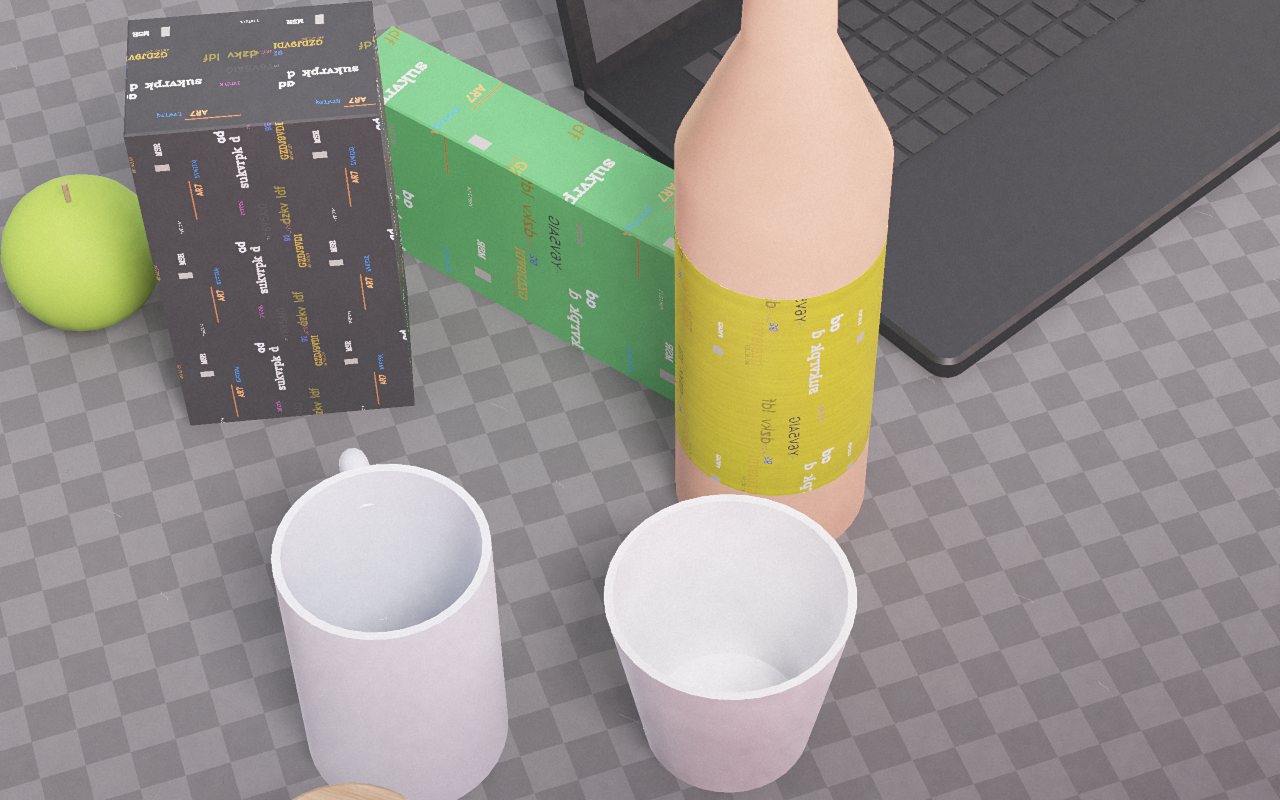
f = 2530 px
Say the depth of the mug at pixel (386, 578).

93.2 centimeters.

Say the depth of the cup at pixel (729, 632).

95.4 centimeters.

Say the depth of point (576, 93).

116.9 centimeters.

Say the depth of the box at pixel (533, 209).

102.0 centimeters.

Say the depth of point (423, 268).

109.9 centimeters.

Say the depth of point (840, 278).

88.0 centimeters.

